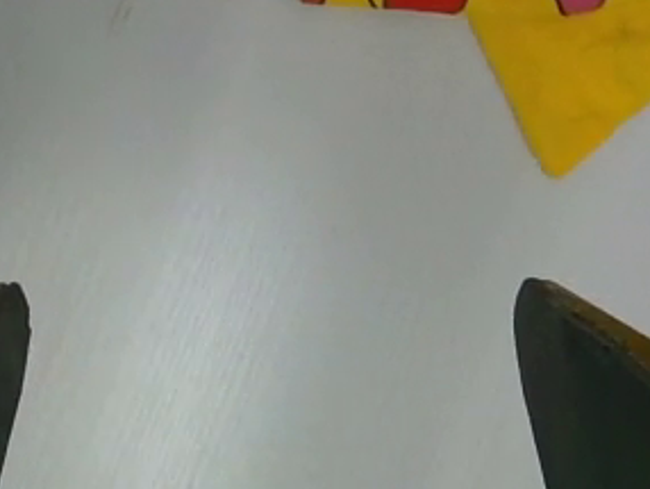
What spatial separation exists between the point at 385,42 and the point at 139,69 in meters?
0.102

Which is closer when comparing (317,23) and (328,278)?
(317,23)

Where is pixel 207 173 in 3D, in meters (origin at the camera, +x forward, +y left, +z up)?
(0.339, 0.045, 0.027)

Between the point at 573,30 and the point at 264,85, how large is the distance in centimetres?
14.6

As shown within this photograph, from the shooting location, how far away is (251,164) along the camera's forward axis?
1.135 feet

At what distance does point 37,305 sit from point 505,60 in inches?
8.59

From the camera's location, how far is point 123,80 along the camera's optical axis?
1.036 feet

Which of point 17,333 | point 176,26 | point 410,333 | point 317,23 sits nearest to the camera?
point 17,333

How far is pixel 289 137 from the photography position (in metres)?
0.350

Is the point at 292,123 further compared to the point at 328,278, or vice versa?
the point at 328,278

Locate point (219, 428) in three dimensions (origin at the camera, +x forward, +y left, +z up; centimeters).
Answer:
(37.0, 4.4, -7.6)

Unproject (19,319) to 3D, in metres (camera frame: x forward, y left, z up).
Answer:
(0.144, 0.050, -0.012)

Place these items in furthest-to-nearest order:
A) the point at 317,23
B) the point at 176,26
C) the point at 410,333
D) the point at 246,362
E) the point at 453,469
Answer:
1. the point at 453,469
2. the point at 410,333
3. the point at 246,362
4. the point at 317,23
5. the point at 176,26

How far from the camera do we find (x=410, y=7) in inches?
13.66

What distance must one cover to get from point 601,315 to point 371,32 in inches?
9.77

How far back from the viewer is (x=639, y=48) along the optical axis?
0.412 meters

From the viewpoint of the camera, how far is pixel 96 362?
339 millimetres

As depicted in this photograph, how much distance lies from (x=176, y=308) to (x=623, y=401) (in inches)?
10.21

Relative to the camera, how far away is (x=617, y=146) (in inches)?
16.70

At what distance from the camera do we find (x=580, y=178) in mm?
419

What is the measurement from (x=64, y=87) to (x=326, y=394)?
0.172 metres

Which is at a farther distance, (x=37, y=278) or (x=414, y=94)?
(x=414, y=94)

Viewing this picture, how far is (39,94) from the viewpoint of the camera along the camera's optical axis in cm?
30.4
